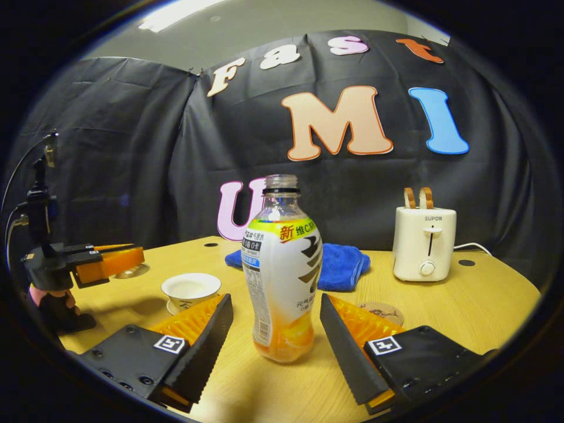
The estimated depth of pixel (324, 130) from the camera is 67 cm.
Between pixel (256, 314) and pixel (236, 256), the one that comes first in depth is pixel (256, 314).
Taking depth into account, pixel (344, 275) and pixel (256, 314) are 33 cm apart.
